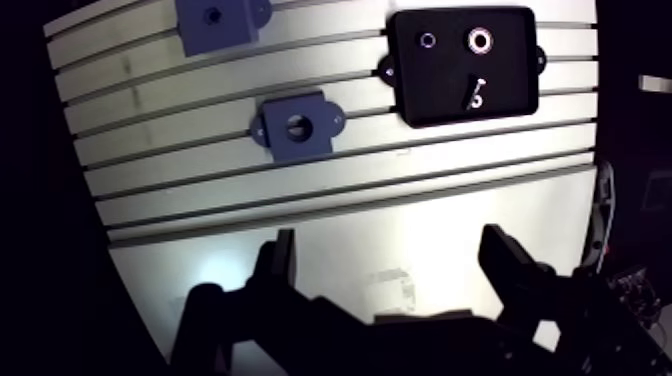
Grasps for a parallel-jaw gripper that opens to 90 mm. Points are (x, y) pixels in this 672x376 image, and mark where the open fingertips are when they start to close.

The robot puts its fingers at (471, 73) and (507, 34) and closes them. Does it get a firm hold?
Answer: No

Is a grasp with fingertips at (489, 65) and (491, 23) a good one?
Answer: No

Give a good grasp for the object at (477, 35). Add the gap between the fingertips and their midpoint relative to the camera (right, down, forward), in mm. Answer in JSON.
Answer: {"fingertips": [[476, 62], [479, 19]], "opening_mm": 58, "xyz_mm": [202, -195, 439]}

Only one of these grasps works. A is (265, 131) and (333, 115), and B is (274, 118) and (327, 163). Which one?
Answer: A

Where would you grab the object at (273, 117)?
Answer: [[263, 129], [334, 117]]

